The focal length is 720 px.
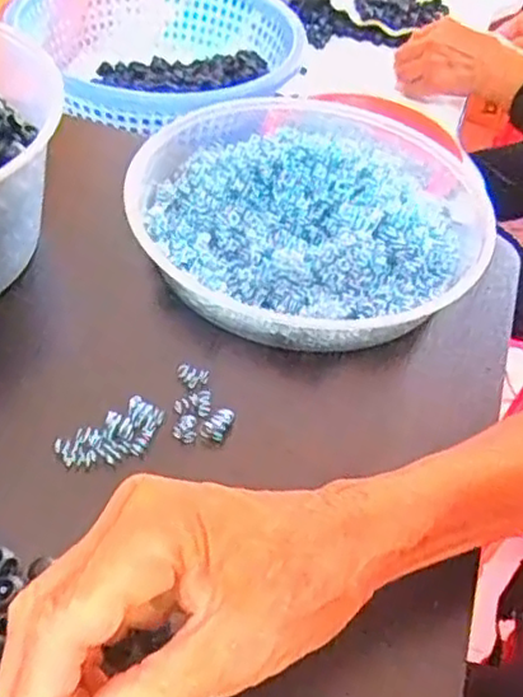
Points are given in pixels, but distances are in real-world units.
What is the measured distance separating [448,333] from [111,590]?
288 mm

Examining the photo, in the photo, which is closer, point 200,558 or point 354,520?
point 200,558

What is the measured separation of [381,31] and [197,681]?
0.870 m

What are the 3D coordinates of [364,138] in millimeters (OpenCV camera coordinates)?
(73, -149, 510)

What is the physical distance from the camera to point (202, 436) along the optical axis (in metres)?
0.370

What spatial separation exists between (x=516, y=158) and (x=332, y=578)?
2.702 ft

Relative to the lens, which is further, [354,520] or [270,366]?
[270,366]

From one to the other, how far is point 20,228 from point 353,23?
67.5 centimetres

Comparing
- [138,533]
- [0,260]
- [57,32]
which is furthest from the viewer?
[57,32]

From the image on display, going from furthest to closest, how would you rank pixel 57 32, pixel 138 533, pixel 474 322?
pixel 57 32 > pixel 474 322 > pixel 138 533

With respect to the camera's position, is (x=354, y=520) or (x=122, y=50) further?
(x=122, y=50)

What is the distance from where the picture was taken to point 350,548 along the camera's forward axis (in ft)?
0.783

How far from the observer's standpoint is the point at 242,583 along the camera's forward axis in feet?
0.734

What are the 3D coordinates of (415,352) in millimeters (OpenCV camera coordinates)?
(92, 3, 435)

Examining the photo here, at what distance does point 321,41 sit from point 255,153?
1.601 ft

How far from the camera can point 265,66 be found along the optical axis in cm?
72.7

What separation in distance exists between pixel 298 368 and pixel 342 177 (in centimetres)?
15.0

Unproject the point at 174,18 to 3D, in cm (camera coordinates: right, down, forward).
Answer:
(-9.7, -37.0, 79.7)

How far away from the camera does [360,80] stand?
0.909 metres

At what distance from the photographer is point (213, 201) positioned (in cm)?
46.7

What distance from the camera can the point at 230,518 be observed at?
0.229 m

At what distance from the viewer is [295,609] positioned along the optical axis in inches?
8.82

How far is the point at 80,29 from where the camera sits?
0.751 metres
